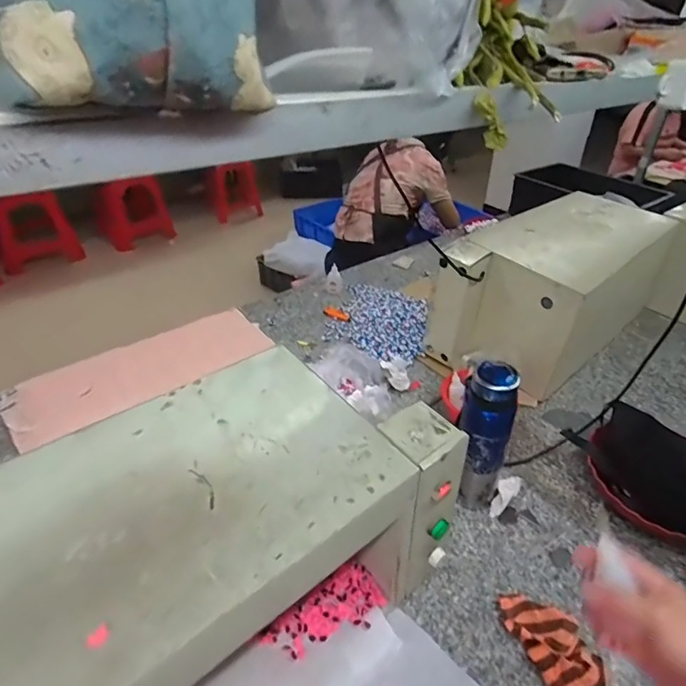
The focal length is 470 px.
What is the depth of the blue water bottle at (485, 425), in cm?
75.7
